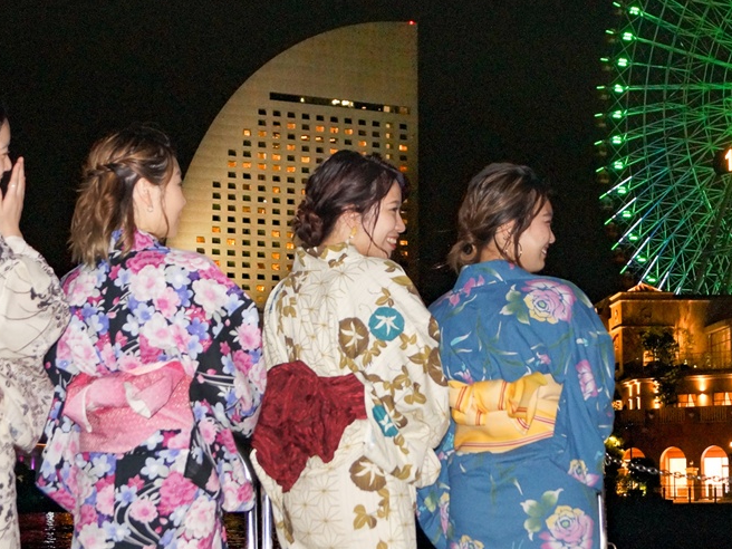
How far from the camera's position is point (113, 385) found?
2.71m

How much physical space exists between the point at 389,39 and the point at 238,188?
1264 cm

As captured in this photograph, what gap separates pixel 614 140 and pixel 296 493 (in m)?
36.8

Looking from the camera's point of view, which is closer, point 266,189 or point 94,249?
point 94,249

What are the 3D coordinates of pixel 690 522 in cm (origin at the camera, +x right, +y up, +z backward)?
(927, -711, -3470)

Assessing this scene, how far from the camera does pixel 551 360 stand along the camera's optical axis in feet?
10.1

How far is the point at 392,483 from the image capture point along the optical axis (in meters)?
2.86

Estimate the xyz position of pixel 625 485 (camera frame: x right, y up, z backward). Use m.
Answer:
(8.41, -6.86, -39.48)

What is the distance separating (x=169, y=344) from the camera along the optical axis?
276cm

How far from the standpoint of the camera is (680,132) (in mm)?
38715

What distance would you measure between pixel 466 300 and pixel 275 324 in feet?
1.68

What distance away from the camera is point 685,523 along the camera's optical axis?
34803 mm

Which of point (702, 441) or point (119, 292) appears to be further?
point (702, 441)

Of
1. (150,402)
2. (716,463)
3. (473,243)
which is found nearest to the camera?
(150,402)

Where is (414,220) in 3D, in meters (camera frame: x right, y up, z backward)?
(1.66, 1.84, -41.90)

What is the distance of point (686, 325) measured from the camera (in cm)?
5129

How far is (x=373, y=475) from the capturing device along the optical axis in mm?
2839

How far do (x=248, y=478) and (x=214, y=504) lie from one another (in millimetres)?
136

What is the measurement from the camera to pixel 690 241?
131ft

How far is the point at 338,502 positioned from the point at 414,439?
0.76 ft

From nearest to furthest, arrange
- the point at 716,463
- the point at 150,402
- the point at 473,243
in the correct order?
the point at 150,402, the point at 473,243, the point at 716,463

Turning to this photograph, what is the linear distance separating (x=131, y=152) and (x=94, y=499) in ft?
2.64
